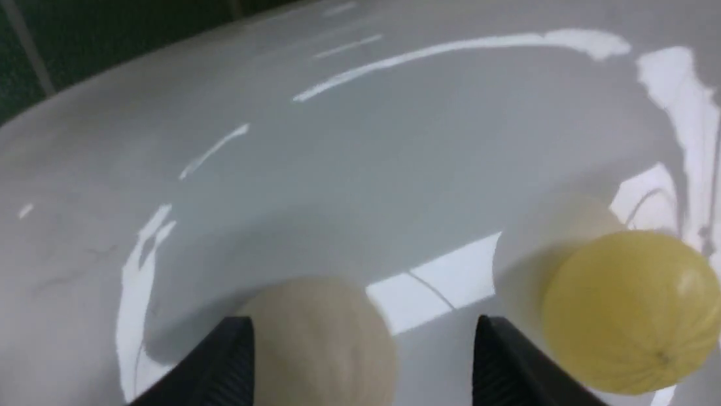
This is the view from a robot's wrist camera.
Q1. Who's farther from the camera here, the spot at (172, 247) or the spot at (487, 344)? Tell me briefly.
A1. The spot at (172, 247) lies farther out.

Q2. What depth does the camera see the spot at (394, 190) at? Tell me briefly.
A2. I'd say 16.2 centimetres.

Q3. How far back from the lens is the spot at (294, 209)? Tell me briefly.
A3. Estimated at 15.4 centimetres.

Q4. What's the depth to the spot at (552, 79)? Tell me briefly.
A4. About 16.3 centimetres.

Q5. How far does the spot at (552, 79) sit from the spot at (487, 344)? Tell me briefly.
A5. That's roughly 8.7 centimetres.

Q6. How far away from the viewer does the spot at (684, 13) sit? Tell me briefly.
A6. Around 17.6 centimetres.

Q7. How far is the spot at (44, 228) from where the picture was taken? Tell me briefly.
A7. The depth is 13.0 centimetres.

